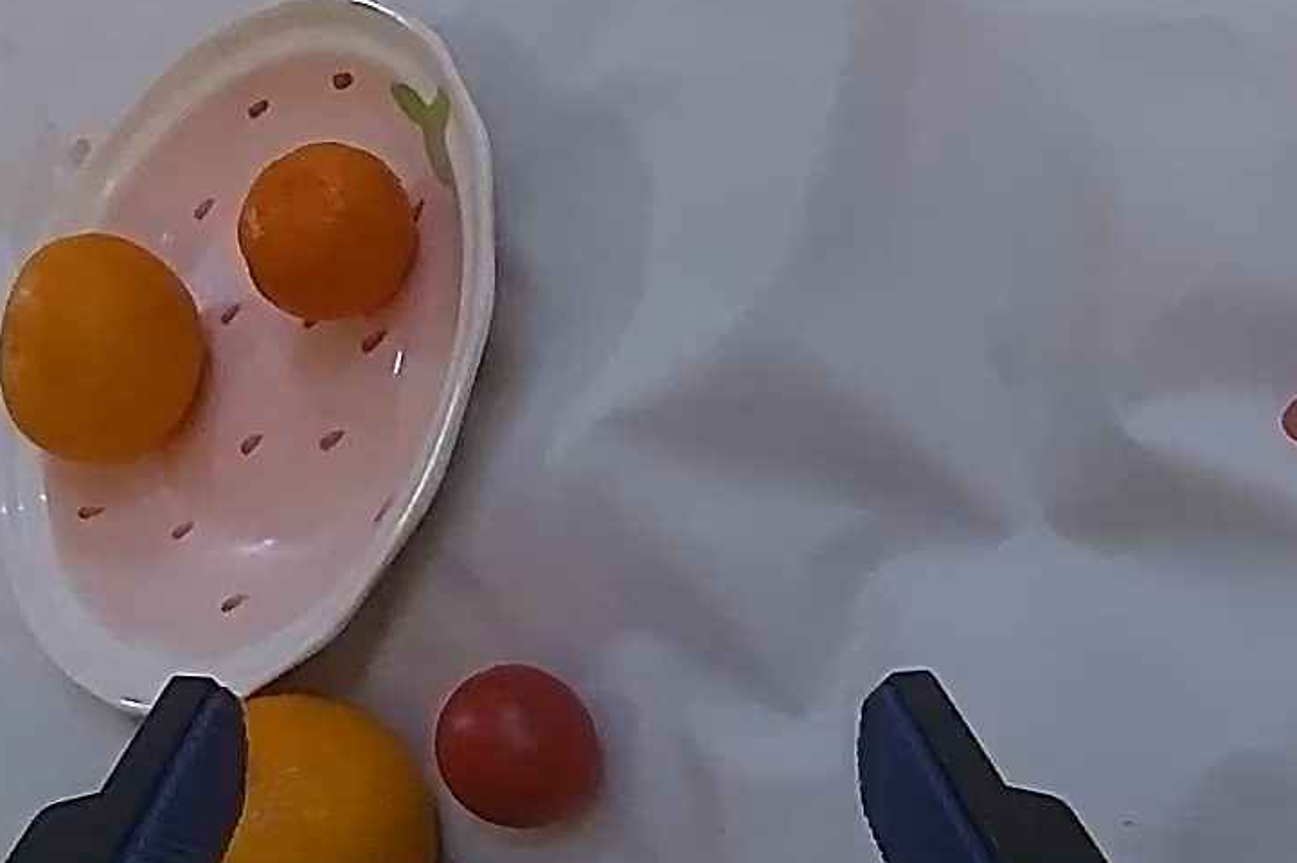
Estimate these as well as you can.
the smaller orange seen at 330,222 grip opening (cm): 4.4
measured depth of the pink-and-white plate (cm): 28.7
